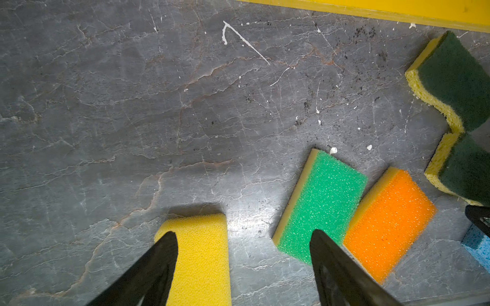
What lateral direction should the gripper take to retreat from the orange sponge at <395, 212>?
Left

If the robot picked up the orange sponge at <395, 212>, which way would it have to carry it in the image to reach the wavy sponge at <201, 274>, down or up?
Down

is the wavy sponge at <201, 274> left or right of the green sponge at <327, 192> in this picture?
Left

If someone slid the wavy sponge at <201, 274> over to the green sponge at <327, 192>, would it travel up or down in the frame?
Up

